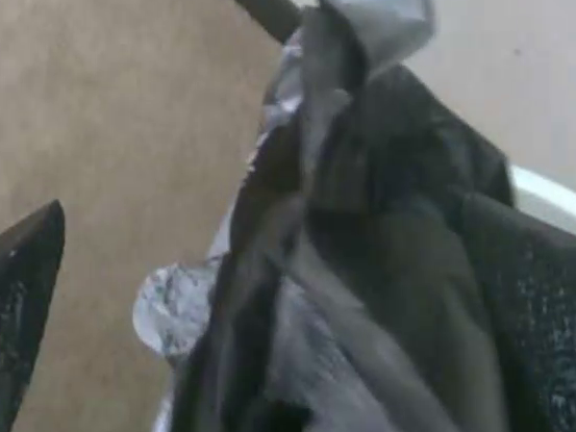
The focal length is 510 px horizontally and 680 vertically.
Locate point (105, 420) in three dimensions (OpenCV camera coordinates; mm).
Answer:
(-174, 146, 465)

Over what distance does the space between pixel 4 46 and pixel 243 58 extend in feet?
1.06

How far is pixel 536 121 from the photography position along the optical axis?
0.51 m

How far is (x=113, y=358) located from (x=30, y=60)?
340mm

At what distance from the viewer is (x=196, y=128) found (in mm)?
621

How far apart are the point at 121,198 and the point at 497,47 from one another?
403 millimetres

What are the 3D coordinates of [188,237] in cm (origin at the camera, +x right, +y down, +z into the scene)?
(-11.2, 1.8, 55.5)

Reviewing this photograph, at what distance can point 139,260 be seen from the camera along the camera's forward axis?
536 mm

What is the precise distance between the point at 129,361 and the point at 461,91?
39.8cm

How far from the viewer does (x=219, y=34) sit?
0.69 metres

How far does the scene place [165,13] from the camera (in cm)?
70.3

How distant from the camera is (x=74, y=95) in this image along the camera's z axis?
2.022 ft

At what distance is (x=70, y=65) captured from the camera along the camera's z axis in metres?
0.64

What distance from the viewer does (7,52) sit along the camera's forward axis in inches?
24.77

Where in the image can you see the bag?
(342, 269)

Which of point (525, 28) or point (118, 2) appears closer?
point (525, 28)
